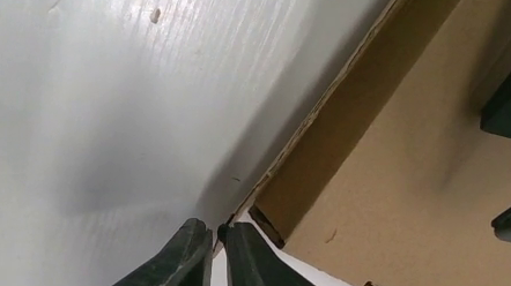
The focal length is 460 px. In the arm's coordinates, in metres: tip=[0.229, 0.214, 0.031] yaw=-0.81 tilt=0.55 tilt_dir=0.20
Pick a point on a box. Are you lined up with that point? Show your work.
Box: at (384, 192)
Spot straight below the gripper: (203, 202)
Offset right in the picture ~ 0.053 m
Offset up in the picture ~ 0.011 m
Picture right, in the arm's axes = (cos(yaw), sin(yaw)) = (cos(-0.81), sin(-0.81)) = (0.689, -0.724)
Picture up, in the arm's axes = (-sin(yaw), cos(yaw)) = (0.724, 0.689)
Move = offset right * picture right + offset up * picture up = 0.053 * (0.689, -0.724) + 0.011 * (0.724, 0.689) = (0.044, -0.031) m
Target = tip + move = (0.229, 0.214) + (0.044, -0.031) = (0.273, 0.183) m
Length of the move = sqrt(0.044**2 + (-0.031)**2) = 0.054 m
Lined up (within 0.02 m)? 0.054 >= 0.02, so no
